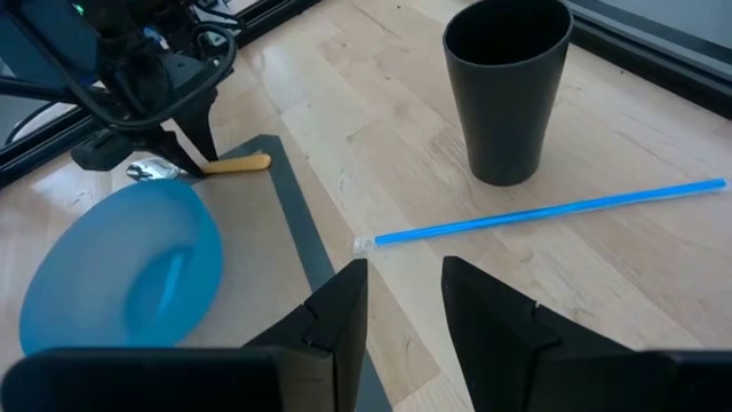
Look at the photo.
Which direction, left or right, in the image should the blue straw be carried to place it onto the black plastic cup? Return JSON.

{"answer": "left"}

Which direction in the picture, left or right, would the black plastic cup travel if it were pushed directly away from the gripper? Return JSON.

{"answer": "right"}

